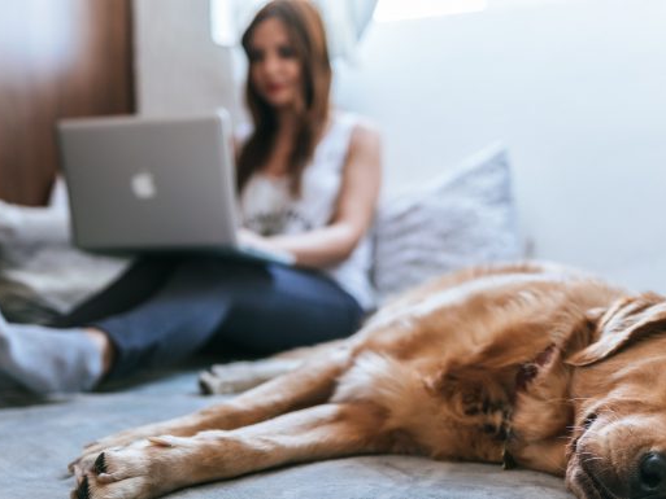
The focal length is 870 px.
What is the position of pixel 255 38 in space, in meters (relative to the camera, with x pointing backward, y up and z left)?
(-2.86, 0.70, 0.26)

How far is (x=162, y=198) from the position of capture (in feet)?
7.30

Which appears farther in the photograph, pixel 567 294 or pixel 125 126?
pixel 125 126

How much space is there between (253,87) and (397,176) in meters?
0.65

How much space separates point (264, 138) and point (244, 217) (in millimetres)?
308

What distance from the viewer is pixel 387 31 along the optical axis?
328 cm

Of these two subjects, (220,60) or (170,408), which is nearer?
(170,408)

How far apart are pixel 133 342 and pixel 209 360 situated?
0.65 m

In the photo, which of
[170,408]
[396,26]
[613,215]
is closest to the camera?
[170,408]

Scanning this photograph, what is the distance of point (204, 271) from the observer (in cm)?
233

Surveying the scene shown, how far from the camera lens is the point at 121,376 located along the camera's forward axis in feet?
6.87

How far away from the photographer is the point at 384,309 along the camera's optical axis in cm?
229

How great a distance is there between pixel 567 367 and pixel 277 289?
1114 millimetres

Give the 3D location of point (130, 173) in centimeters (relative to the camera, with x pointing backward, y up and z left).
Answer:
(-227, 20, 53)

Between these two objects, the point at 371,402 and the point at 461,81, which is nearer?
the point at 371,402

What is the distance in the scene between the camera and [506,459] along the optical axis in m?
1.36

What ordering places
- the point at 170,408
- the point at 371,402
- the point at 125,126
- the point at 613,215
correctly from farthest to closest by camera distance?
the point at 613,215
the point at 125,126
the point at 170,408
the point at 371,402

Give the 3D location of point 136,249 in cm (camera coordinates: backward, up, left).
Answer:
(-236, 0, 54)

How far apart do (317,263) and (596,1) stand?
1268 mm

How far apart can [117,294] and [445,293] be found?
1.02 metres

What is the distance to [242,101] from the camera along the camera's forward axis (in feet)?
11.1

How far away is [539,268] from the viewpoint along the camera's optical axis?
2.00m

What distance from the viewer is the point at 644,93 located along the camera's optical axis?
2.71 m
